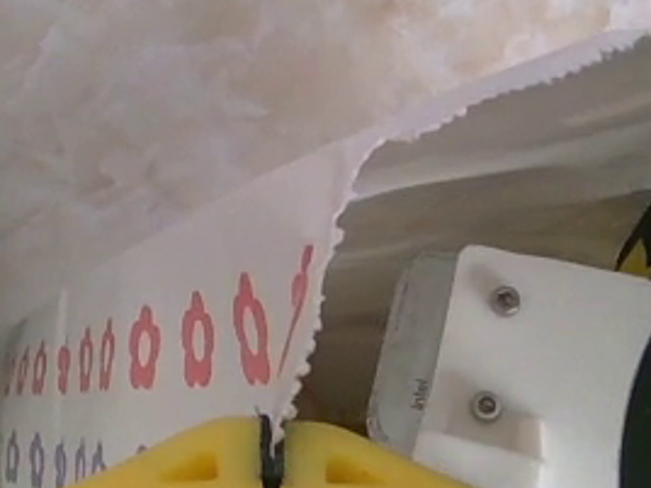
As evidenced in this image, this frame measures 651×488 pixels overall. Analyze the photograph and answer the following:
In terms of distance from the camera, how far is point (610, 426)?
173 mm

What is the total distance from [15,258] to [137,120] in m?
0.069

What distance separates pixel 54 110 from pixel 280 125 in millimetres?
91

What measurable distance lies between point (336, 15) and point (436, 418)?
0.263 metres

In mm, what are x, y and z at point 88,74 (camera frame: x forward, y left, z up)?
(356, 90, 65)

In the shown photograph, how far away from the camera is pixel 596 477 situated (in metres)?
0.170

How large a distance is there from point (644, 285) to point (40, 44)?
0.251 meters

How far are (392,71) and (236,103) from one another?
0.074 m

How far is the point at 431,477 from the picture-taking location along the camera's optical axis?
0.083m

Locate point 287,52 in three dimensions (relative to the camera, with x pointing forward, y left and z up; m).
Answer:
(0.392, 0.016, 0.080)

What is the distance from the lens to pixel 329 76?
0.398m

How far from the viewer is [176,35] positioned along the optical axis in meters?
0.373

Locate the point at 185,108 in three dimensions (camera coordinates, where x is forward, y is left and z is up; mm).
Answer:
(370, 55, 54)

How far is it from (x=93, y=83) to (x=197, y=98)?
4.2 cm

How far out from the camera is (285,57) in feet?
1.283

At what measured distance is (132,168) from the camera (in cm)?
35.8

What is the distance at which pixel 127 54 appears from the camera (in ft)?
1.191

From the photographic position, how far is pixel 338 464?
0.282 ft
